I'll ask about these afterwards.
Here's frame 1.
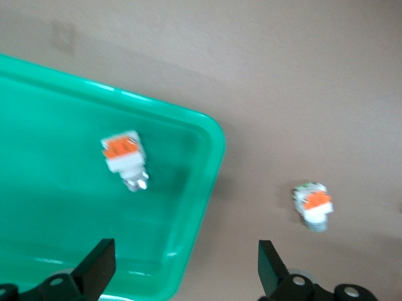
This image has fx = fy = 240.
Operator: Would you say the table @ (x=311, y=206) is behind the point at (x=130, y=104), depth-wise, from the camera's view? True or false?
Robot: True.
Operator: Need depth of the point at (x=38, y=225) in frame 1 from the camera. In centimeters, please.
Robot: 29.6
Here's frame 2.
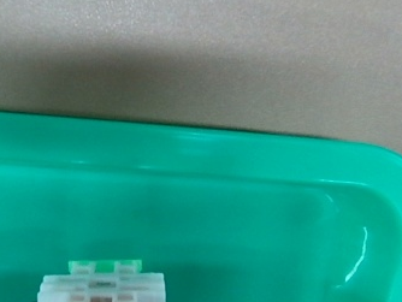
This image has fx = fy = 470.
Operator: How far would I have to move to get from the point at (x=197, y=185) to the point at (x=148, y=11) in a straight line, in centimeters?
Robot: 6.5
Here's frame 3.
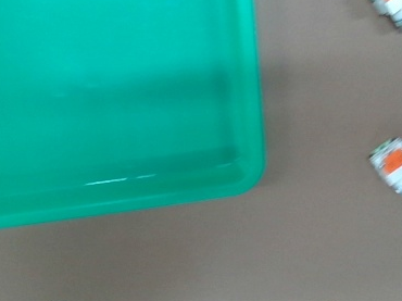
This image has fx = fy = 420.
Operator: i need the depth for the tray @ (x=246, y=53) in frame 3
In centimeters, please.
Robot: 39.9
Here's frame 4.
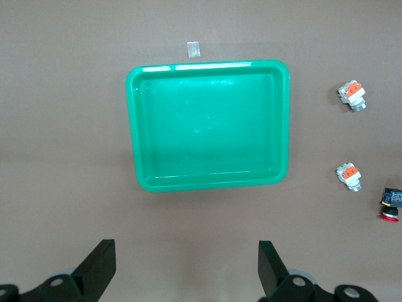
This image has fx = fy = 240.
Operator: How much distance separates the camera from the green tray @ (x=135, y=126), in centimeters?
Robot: 49.5
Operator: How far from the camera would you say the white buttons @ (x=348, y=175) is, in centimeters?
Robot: 54.8
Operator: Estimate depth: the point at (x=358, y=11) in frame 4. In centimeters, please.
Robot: 49.5
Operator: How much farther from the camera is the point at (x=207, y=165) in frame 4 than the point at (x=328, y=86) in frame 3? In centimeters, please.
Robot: 10.9
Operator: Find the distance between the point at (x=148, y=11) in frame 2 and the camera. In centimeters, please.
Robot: 15.7
